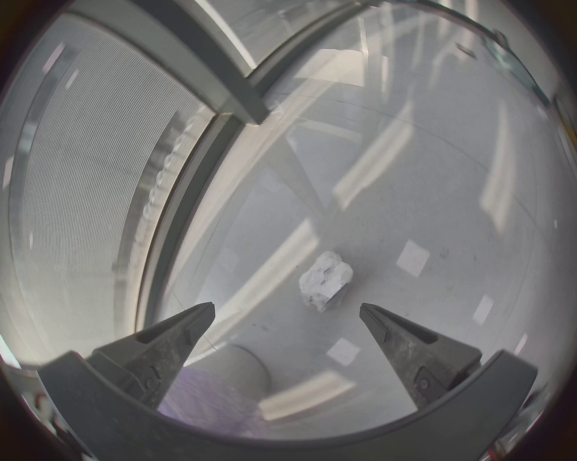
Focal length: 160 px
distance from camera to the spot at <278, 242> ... 362mm
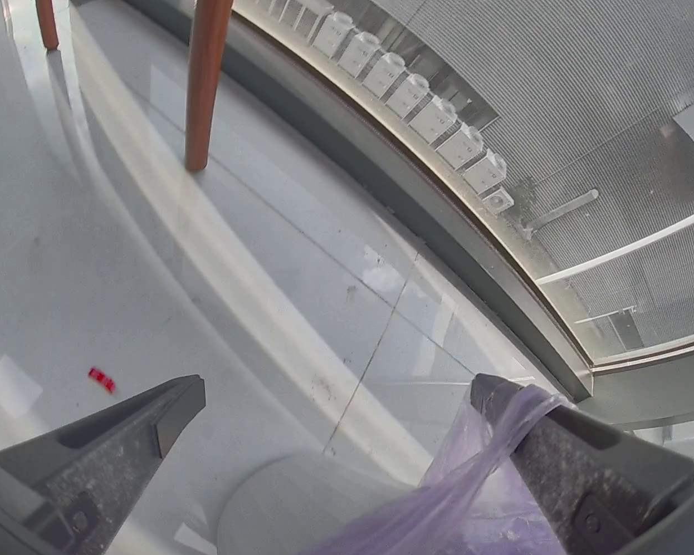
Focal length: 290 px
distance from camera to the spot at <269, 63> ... 374mm
